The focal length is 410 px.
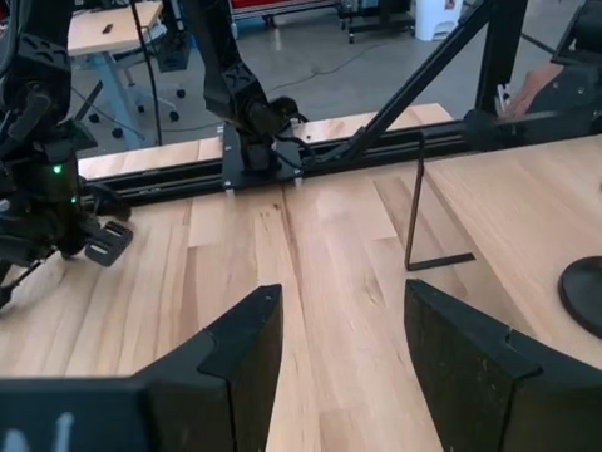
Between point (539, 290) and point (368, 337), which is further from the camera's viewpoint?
point (368, 337)

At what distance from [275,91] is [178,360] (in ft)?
10.529

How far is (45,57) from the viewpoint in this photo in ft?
1.252

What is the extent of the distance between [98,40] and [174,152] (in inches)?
51.56

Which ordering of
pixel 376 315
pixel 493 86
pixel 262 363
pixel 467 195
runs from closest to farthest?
pixel 262 363 < pixel 467 195 < pixel 376 315 < pixel 493 86

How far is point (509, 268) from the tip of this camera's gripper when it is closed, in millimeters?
218

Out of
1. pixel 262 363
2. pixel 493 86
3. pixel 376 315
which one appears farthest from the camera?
pixel 493 86

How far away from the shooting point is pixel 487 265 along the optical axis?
0.947 feet

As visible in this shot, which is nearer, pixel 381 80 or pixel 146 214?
pixel 146 214

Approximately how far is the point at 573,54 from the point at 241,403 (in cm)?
42.7

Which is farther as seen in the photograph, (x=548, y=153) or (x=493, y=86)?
(x=493, y=86)

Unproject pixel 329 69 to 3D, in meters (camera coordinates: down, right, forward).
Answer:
(-1.267, 0.231, 3.295)

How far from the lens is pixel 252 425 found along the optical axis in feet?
0.237

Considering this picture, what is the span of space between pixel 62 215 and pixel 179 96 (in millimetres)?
2950

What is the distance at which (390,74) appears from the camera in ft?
10.193

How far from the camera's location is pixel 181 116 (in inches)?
115.30

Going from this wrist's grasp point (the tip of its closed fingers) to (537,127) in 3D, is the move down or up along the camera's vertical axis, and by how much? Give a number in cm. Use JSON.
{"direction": "up", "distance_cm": 12.4}

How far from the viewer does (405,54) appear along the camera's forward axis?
3.396 m

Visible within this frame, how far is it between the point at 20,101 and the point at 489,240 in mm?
426

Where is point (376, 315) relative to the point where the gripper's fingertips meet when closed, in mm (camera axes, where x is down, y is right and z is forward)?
(78, 70, 331)

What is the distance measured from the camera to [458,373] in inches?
2.96

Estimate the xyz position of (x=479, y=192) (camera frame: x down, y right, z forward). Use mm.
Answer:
(-29, 155, 347)

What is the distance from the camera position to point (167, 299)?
0.490m

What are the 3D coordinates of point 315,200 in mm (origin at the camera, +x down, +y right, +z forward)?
(-38, 22, 607)

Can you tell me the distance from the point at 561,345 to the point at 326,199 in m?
0.405

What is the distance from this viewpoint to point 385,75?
3.094 metres

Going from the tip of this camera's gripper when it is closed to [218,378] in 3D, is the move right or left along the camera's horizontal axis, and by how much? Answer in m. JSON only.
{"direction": "left", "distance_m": 0.024}
